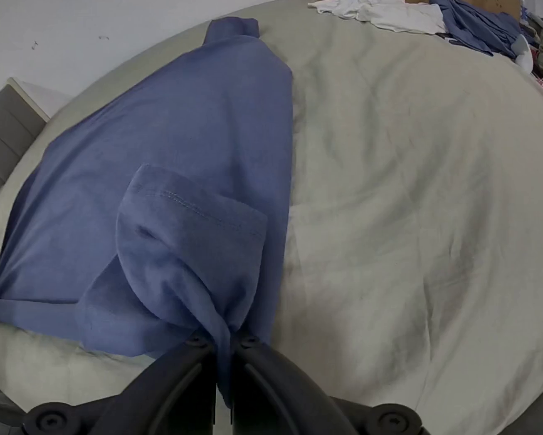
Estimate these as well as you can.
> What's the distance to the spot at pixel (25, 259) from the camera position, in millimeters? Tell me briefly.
From where the picture was taken, the spot at pixel (25, 259) is about 196 mm away.
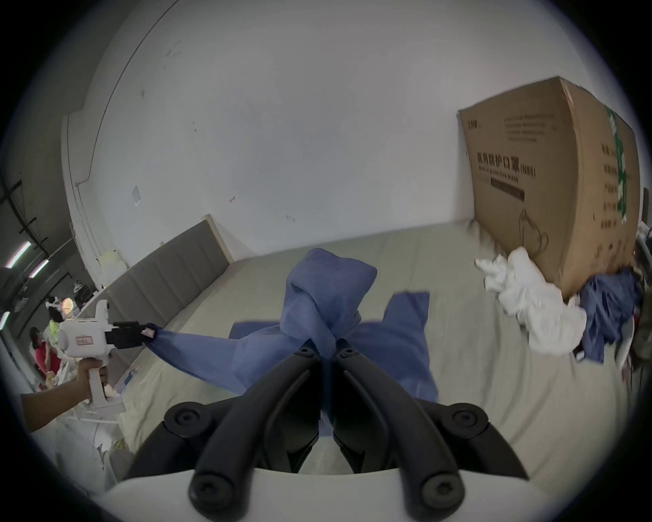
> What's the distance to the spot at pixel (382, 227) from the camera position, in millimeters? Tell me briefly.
From where the picture was taken, the spot at pixel (382, 227) is about 898 mm away.
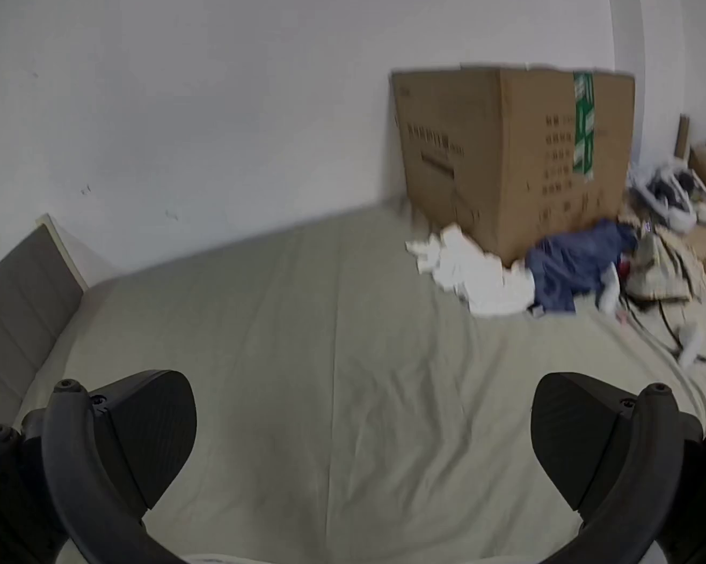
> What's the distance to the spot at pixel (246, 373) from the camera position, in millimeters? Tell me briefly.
From where the picture was taken, the spot at pixel (246, 373) is about 608 mm away.
